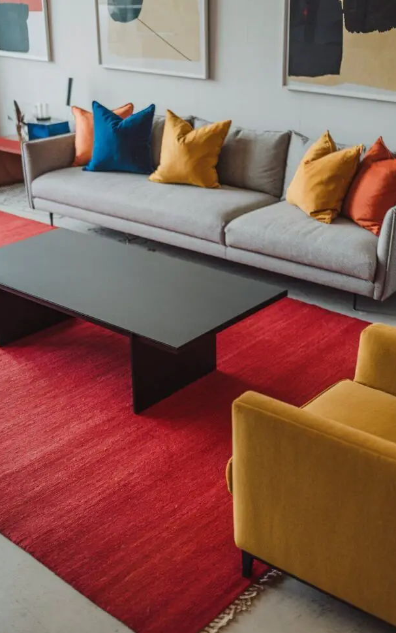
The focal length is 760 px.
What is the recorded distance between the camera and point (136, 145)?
5189mm

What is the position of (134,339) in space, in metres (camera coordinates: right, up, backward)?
(-0.26, -0.09, -3.06)

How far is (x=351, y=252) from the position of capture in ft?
12.7

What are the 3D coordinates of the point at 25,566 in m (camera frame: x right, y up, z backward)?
(-0.54, -0.79, -2.39)

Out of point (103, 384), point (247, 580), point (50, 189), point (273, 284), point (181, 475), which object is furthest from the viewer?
point (50, 189)

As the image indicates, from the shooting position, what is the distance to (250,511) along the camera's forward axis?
84.9 inches

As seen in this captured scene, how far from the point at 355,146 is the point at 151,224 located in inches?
52.3

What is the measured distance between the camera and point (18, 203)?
6092 millimetres

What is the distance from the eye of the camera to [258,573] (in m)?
2.33

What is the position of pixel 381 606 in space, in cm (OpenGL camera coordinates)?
(48, -76, -198)

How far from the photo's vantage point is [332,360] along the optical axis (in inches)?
141

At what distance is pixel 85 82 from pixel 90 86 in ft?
0.19

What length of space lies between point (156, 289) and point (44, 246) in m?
0.86

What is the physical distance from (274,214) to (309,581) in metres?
2.59

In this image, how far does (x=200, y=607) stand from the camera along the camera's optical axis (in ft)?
7.27

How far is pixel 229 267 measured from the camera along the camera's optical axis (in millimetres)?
4728

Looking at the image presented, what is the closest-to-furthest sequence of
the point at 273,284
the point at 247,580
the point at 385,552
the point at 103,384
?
1. the point at 385,552
2. the point at 247,580
3. the point at 103,384
4. the point at 273,284

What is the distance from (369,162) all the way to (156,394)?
1.83m

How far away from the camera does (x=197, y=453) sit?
2926 millimetres

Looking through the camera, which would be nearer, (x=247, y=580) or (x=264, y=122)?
(x=247, y=580)

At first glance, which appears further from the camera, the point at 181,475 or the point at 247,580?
the point at 181,475

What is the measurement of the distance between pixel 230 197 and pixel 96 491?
2.43m

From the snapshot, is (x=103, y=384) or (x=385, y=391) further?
(x=103, y=384)
